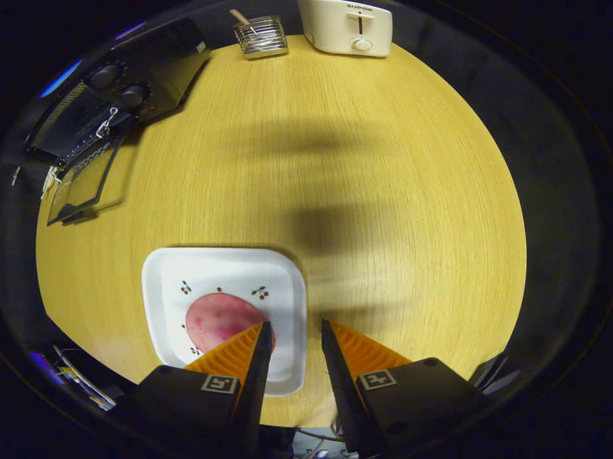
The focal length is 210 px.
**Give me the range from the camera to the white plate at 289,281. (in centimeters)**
The white plate at 289,281 is at a depth of 16.2cm.

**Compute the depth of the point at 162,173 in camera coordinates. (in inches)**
Measured from the camera, the point at 162,173 is 7.4in away.

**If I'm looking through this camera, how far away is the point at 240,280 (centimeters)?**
The point at 240,280 has a depth from the camera of 16.4cm.

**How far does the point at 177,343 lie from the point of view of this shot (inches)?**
The z-distance from the camera to the point at 177,343 is 5.9in.

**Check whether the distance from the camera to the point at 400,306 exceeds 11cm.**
yes

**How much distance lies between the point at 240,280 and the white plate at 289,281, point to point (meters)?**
The point at 240,280 and the white plate at 289,281 sit about 0.042m from each other.

